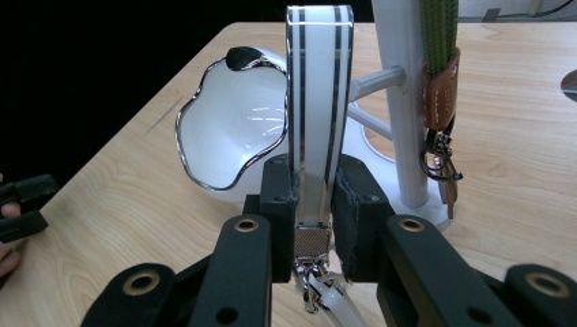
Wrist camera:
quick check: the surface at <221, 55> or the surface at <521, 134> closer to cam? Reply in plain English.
Looks like the surface at <521, 134>.
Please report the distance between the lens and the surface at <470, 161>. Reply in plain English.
The camera is 239 millimetres from the surface at <470, 161>.
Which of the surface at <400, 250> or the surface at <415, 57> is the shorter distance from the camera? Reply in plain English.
It's the surface at <400, 250>.
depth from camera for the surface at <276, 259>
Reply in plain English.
Maybe 77 millimetres.
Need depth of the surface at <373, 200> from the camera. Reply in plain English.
Roughly 76 millimetres.
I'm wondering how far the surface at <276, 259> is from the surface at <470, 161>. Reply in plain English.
Roughly 223 millimetres in a straight line.
